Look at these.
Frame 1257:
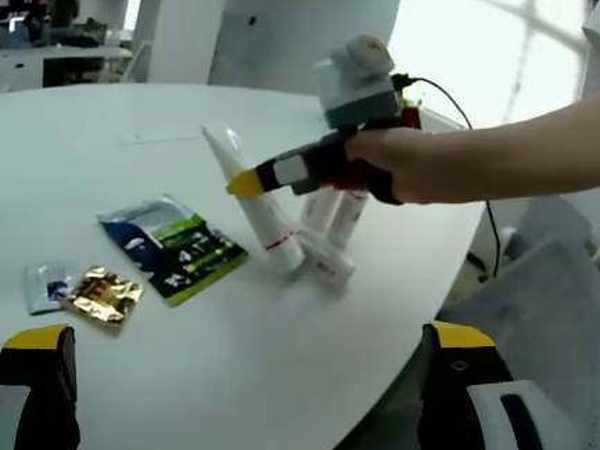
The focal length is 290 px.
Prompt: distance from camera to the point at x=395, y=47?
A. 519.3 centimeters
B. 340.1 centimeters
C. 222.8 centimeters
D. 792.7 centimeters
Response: C

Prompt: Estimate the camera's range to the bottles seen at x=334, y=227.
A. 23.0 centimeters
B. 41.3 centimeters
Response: B

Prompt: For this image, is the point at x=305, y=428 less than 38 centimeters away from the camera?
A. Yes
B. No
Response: A

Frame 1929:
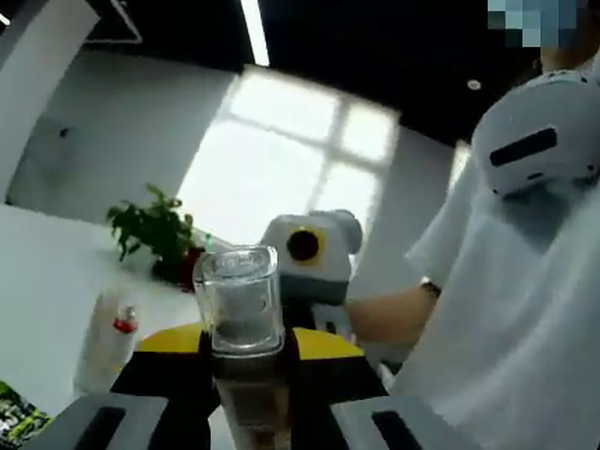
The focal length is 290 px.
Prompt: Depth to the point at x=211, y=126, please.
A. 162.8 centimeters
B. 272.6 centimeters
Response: B

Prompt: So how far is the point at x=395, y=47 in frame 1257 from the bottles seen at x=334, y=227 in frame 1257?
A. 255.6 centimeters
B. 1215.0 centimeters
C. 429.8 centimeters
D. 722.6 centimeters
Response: A

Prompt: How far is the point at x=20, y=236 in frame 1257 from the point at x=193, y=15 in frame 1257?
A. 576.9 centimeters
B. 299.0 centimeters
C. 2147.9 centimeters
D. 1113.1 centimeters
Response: B

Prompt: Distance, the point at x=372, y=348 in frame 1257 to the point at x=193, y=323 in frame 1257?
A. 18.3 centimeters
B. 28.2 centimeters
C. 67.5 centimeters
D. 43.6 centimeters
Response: A

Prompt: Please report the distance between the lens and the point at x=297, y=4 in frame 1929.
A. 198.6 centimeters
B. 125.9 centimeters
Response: A

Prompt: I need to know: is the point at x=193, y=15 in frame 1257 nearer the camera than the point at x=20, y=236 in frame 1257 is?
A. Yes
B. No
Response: B

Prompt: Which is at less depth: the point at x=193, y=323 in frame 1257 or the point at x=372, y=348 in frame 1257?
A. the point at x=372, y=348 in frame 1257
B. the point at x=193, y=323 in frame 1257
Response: B

